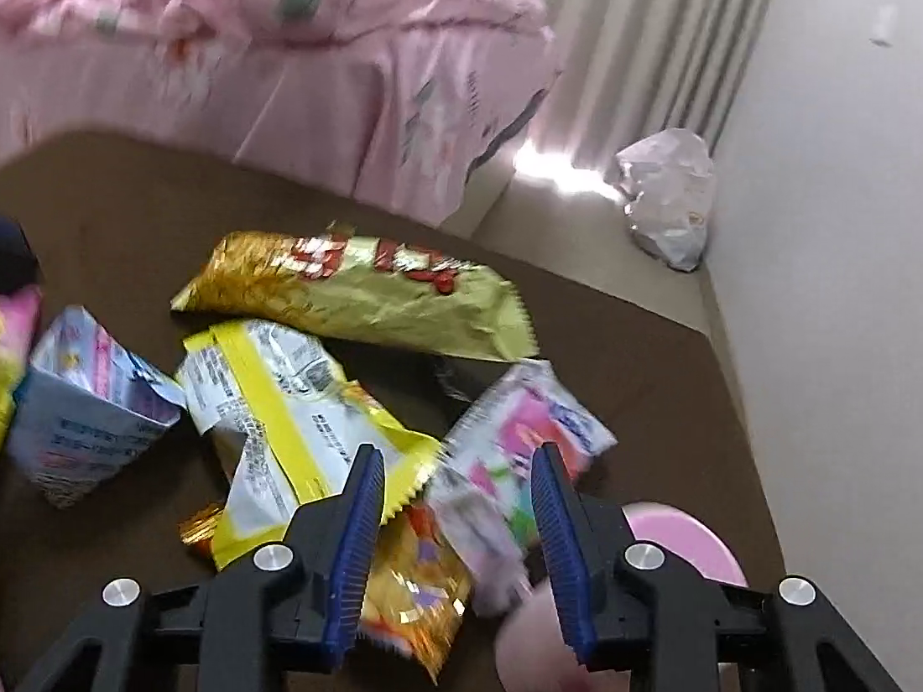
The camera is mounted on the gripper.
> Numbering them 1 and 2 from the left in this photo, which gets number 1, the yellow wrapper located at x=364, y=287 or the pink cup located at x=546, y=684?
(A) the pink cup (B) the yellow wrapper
B
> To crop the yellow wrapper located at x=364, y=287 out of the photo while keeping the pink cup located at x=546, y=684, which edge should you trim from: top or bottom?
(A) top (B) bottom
A
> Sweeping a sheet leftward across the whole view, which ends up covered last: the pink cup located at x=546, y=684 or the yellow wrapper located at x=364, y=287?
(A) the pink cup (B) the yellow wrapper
B
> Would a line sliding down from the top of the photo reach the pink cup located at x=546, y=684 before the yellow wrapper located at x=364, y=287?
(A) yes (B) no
B
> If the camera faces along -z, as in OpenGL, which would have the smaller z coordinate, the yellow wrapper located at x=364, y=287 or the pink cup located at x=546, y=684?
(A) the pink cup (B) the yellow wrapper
B
